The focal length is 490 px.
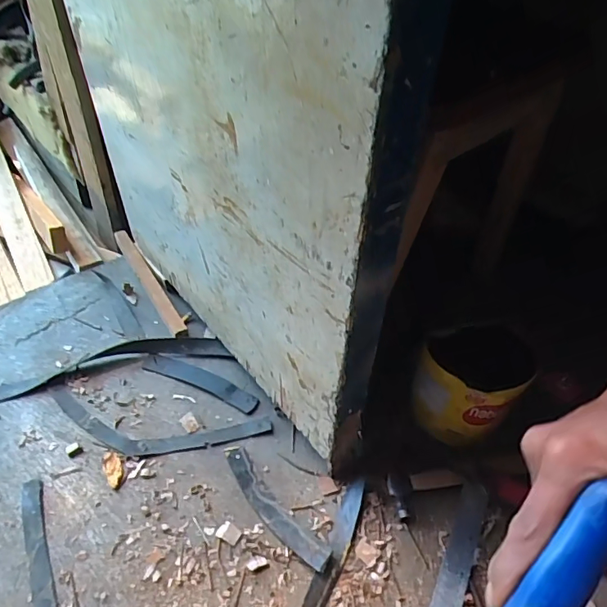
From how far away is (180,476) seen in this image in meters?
0.700

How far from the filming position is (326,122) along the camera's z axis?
354 mm

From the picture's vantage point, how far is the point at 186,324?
2.888ft

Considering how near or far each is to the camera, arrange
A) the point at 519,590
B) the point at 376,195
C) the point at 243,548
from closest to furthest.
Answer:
1. the point at 519,590
2. the point at 376,195
3. the point at 243,548

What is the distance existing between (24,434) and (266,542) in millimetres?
388

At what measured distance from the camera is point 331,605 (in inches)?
23.79

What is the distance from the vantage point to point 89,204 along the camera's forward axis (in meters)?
1.084

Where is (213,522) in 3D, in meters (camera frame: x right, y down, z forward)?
(-0.121, 0.295, 0.660)

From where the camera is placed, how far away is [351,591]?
61.6cm

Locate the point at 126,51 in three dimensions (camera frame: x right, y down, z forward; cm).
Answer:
(-21.3, -30.2, 58.8)

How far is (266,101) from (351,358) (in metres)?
0.260

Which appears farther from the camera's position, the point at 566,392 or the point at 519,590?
the point at 566,392

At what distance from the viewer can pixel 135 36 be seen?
0.550 metres

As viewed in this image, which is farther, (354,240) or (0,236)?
(0,236)

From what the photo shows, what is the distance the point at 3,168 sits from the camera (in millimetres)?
1078

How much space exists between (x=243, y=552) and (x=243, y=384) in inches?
9.98

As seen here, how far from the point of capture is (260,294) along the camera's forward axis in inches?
23.15

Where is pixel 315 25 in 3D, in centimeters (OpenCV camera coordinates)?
(0.8, -18.2, 32.1)

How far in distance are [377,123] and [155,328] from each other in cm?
64.8

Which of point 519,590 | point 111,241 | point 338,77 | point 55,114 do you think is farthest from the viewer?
point 111,241

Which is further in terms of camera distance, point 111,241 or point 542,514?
point 111,241

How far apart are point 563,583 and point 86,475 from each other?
0.631 metres

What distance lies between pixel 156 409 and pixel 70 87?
578 millimetres
